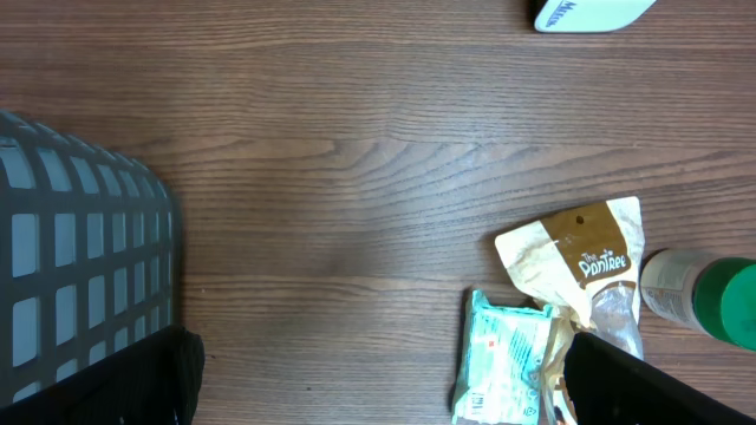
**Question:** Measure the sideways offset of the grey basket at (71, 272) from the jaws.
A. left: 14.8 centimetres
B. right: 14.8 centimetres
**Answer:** A

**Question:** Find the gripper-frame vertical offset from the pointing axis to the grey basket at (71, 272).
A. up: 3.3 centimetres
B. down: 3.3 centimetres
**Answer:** B

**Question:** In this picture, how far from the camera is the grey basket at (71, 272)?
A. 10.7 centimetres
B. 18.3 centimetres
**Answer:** B

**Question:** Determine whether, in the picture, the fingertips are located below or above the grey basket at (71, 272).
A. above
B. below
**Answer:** B

